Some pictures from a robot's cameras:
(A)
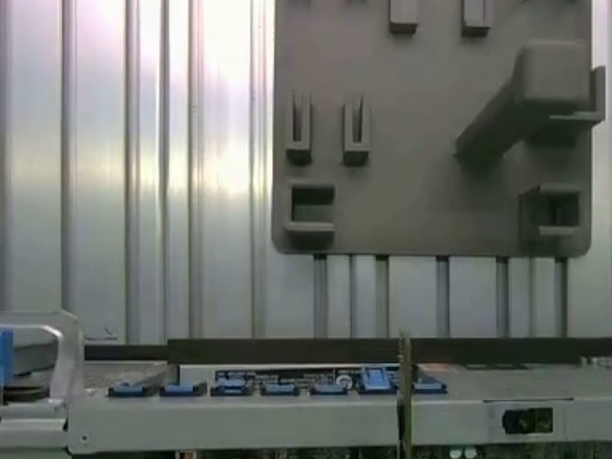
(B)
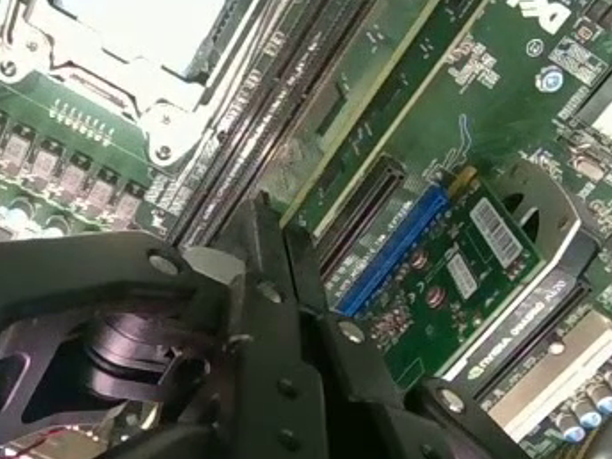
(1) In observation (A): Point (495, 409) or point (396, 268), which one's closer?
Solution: Point (495, 409).
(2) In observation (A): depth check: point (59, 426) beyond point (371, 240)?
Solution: No.
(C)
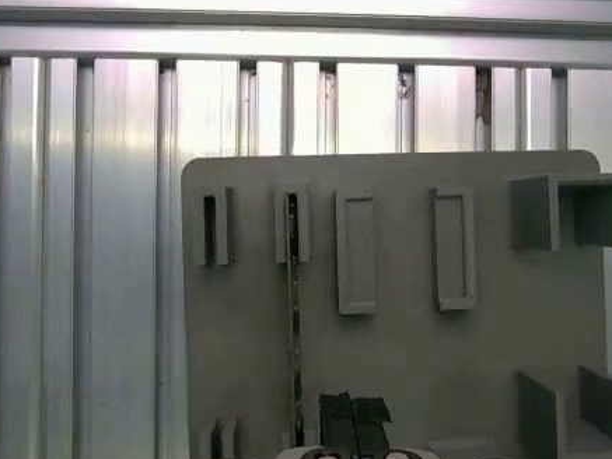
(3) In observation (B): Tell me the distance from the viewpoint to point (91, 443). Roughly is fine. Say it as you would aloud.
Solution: Twenty-seven centimetres.
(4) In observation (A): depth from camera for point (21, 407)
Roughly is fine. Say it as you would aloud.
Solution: Twenty-four centimetres.
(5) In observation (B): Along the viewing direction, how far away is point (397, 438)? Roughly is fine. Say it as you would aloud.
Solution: Ten centimetres.
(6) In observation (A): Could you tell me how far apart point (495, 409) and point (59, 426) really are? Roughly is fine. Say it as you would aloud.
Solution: Sixteen centimetres.
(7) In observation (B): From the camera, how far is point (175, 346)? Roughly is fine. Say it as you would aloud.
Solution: Twelve centimetres.
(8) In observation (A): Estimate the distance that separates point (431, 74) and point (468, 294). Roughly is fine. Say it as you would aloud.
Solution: Fourteen centimetres.
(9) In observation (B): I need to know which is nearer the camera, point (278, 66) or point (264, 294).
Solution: Point (264, 294).
